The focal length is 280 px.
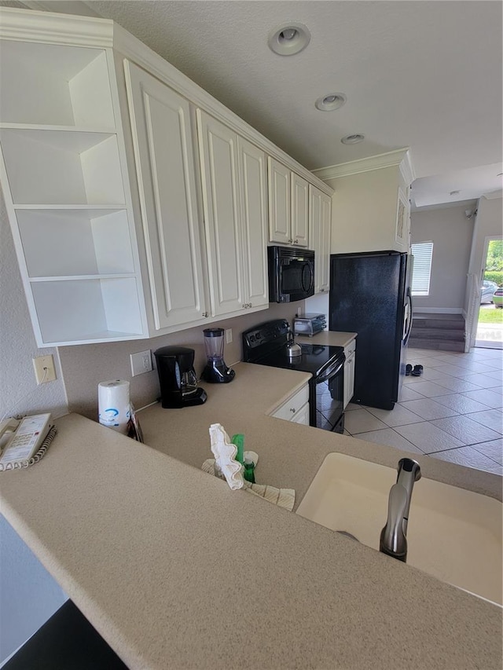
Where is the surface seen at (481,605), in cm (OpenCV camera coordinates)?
(39, 47, 49)

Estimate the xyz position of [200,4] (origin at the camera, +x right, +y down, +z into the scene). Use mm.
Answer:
(-192, -1253, 1077)

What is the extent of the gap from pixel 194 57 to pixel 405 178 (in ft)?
8.02

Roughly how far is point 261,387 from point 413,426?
2166 millimetres

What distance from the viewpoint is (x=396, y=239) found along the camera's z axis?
2.85 m

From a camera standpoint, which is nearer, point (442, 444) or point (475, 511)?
point (475, 511)

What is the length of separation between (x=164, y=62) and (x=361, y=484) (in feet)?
5.77

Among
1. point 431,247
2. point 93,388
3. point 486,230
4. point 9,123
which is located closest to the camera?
point 9,123

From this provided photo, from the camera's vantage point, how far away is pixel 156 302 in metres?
1.17

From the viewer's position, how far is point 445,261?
6539mm

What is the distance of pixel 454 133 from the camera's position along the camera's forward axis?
224cm

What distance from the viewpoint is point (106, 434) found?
1.08 m

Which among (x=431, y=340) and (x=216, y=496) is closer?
(x=216, y=496)

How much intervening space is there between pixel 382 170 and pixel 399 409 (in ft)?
8.29

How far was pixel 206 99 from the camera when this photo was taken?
52.2 inches

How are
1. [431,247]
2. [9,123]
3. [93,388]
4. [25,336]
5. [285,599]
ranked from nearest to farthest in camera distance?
[285,599], [9,123], [25,336], [93,388], [431,247]

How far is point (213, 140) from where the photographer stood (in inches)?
55.3

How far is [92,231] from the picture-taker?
4.02 feet

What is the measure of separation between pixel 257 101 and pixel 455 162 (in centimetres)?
240

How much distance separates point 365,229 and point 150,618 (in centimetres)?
314

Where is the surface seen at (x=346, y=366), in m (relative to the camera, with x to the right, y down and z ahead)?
(0.96, 0.32, 2.85)

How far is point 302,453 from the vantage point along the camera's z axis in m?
1.04
